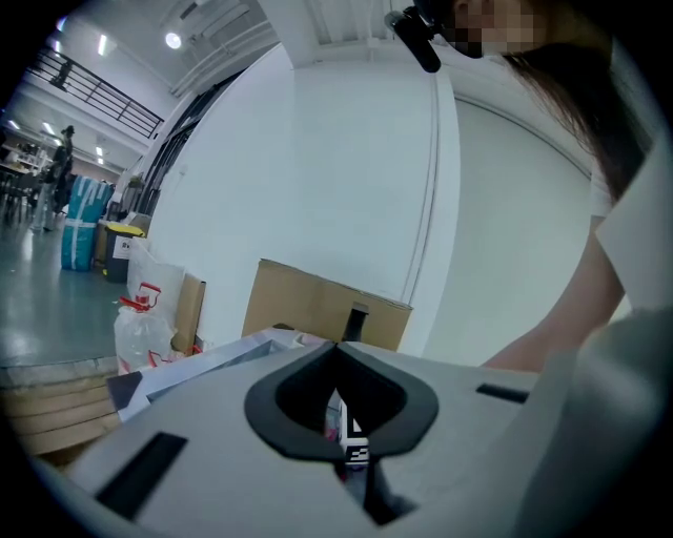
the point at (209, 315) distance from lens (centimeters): 70.4
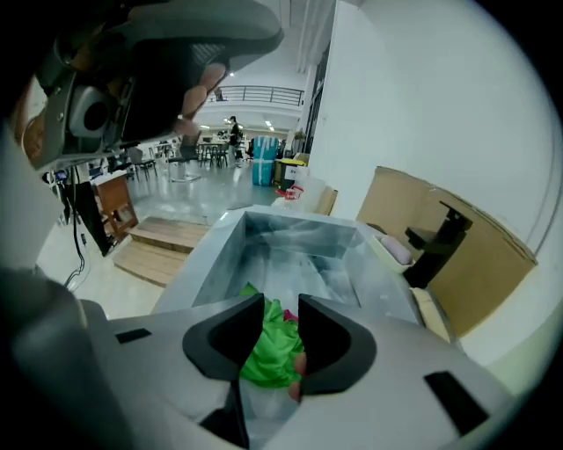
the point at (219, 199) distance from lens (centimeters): 176.2
